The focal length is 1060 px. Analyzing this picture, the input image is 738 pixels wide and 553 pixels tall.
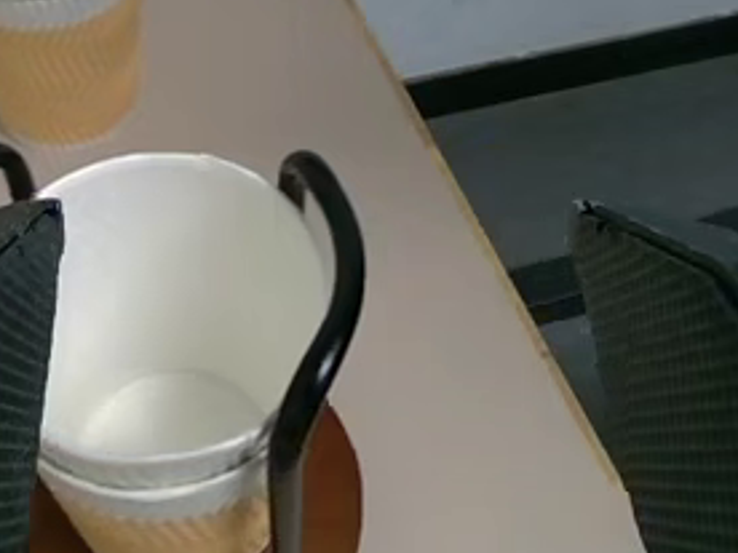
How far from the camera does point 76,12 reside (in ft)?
1.089

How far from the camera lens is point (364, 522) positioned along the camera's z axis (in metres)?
0.319

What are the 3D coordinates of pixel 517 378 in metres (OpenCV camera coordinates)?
(0.046, 0.031, 0.353)

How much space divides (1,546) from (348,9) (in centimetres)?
39.1

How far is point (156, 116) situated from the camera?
1.300ft

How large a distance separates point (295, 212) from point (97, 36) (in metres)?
0.150

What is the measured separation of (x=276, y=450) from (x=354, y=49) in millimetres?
253

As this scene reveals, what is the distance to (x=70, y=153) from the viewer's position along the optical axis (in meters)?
0.382

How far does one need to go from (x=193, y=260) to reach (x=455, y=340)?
12.4 centimetres

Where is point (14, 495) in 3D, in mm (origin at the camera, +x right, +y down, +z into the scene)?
(-28, 18, 83)

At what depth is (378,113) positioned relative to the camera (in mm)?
413

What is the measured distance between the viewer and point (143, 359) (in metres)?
0.272

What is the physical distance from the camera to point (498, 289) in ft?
1.216

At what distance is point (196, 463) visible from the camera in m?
0.217

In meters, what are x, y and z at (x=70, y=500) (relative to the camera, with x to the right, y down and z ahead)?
(-0.067, 0.051, 0.236)

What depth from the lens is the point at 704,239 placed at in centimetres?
9.0
